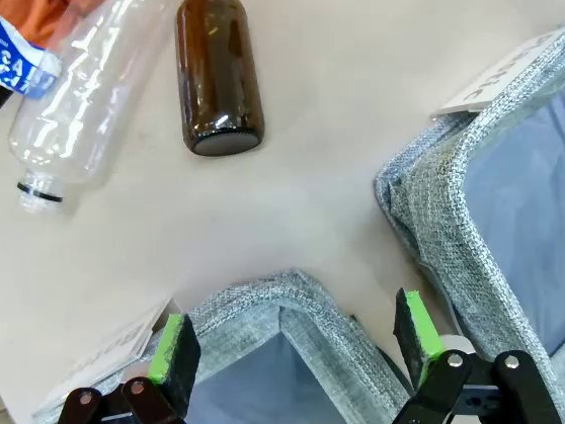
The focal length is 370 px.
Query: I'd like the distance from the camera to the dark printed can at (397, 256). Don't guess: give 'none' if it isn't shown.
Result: none
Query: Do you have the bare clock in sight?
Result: no
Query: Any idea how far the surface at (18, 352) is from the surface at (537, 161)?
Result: 0.491 metres
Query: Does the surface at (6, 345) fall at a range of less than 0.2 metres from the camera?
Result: no
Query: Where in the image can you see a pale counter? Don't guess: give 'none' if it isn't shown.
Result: (354, 117)
